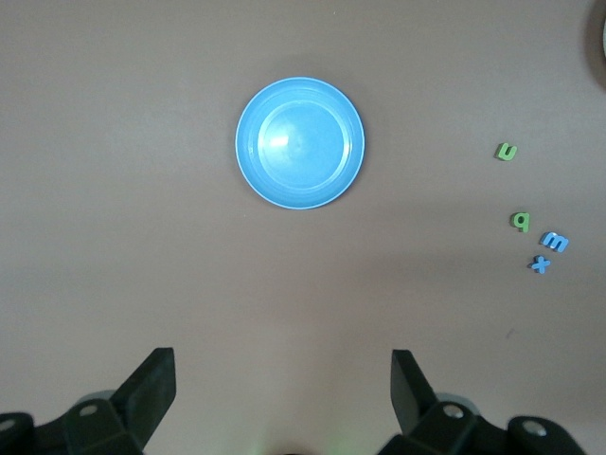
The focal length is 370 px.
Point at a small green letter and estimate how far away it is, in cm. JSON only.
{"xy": [521, 220], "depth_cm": 59.7}
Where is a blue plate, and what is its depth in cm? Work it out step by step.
Location: (299, 133)
Edge pixels: (300, 77), (300, 209)
Size in pixels = 209 - 77 = 132 px
Physical size ≈ 19.9 cm
Distance = focal length * physical size / size in pixels = 370 * 19.9 / 132 = 55.8 cm
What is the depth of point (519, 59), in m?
0.56
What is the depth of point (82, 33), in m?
0.57
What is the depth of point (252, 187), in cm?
58.0
